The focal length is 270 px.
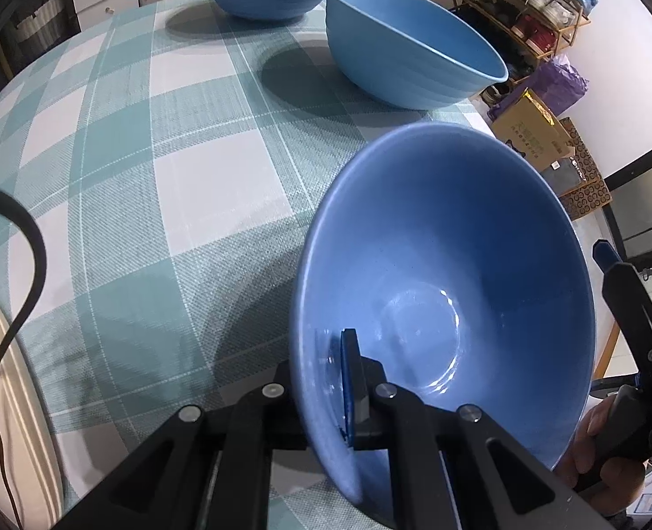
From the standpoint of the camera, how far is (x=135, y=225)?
135mm

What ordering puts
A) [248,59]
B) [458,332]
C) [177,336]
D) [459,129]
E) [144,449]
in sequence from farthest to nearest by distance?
[248,59], [458,332], [177,336], [459,129], [144,449]

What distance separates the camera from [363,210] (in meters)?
0.12

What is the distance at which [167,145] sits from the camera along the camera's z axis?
15.2 centimetres

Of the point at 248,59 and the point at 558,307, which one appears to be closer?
the point at 558,307

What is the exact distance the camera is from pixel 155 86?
16.2 cm

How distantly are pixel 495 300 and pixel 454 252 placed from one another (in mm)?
43

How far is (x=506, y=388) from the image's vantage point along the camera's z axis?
12.4cm

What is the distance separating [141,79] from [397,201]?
247 mm

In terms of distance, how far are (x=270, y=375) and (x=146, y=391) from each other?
0.07m

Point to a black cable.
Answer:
[39,264]

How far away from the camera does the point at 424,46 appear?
112 mm

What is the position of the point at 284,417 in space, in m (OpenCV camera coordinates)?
(-0.013, 0.046, 0.072)

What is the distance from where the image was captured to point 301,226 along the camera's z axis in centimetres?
16.1

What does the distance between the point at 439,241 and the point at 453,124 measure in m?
0.07

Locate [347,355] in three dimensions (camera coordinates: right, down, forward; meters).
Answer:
(0.008, 0.033, 0.095)

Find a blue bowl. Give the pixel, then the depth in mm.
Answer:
(447, 292), 157 mm

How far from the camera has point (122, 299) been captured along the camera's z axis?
0.405ft

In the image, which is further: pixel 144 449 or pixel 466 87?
pixel 466 87
